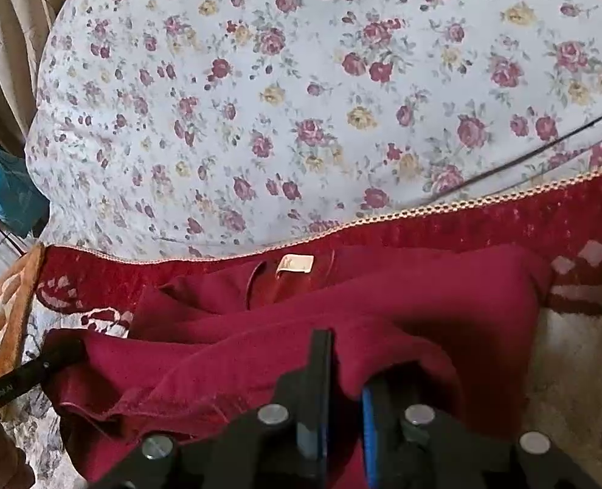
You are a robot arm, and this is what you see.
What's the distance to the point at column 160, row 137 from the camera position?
about 49.0 cm
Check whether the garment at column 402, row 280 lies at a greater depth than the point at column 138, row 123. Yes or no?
no
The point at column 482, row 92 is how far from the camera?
about 26.8 cm
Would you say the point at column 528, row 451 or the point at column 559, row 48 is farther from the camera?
the point at column 559, row 48
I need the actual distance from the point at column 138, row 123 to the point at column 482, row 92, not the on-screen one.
about 47.6 cm
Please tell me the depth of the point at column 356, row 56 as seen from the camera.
about 32.0 cm
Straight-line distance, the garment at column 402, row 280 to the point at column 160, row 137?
about 41.3 cm
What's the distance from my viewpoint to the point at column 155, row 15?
about 40.3 cm
